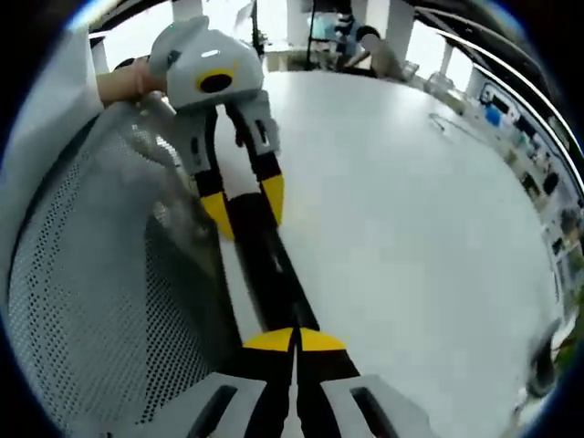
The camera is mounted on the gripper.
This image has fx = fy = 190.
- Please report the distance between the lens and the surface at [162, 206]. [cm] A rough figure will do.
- 20 cm.
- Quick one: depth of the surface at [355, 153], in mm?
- 261 mm.
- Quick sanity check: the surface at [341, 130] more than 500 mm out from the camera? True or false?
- False.
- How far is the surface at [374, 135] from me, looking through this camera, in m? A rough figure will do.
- 0.30 m.
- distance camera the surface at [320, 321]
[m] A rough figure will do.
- 0.15 m.
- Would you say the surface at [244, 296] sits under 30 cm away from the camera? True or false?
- True.
